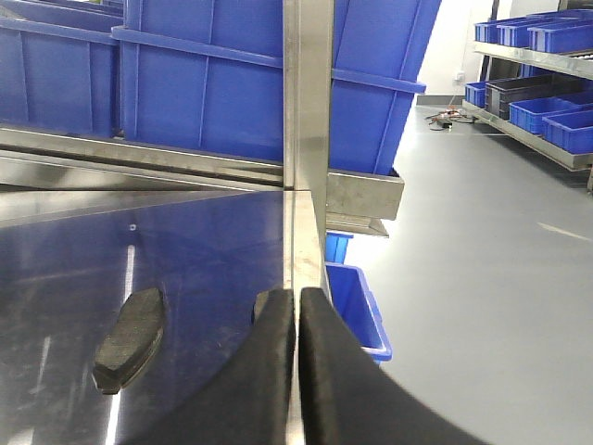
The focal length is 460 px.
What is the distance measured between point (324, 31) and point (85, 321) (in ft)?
1.36

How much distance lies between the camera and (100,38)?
0.67 m

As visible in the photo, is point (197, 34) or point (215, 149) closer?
point (197, 34)

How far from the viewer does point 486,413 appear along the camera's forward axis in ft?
4.18

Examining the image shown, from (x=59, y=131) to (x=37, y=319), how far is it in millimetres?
451

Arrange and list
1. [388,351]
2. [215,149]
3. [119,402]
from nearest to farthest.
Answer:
1. [119,402]
2. [215,149]
3. [388,351]

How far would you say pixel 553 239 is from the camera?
218.6 centimetres

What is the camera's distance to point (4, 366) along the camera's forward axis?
1.054ft

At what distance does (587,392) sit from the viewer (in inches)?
52.81

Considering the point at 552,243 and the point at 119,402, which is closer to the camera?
the point at 119,402

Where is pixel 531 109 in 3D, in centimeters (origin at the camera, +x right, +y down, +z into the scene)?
(166.0, -69.2, 323.8)

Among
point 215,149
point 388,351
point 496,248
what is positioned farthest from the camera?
point 496,248

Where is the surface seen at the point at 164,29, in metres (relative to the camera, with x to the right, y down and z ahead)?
(-0.182, -0.249, 0.639)

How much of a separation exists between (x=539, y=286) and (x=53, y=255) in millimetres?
1857

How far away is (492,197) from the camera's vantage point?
2620 millimetres

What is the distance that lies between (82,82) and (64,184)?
6.69 inches

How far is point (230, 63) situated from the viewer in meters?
0.66

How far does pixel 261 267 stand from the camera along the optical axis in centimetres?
45.0

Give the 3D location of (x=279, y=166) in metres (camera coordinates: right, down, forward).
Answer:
(-0.024, -0.062, 0.674)

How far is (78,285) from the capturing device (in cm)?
41.5

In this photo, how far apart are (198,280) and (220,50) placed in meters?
0.36

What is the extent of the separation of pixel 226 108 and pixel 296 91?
144 mm

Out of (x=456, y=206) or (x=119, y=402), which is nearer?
(x=119, y=402)
